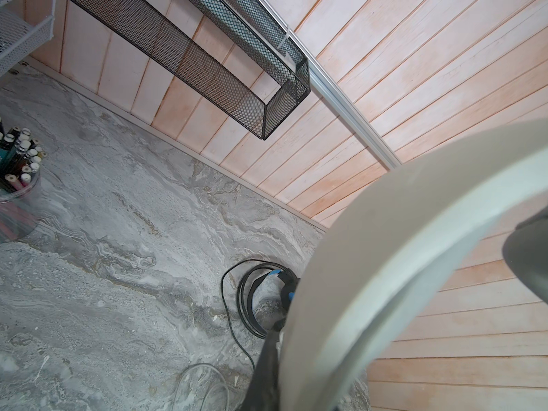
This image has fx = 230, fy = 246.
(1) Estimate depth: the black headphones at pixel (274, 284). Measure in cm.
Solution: It's roughly 67.4 centimetres from the lens.
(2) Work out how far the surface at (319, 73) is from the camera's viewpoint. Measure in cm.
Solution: I'd estimate 47.3 centimetres.
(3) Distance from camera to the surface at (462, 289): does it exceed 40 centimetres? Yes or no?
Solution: yes
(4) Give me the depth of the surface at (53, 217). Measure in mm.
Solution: About 420 millimetres.
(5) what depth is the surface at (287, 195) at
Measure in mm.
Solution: It's roughly 850 millimetres from the lens.
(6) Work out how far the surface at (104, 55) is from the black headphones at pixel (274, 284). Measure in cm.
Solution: Close to 64.1 centimetres.
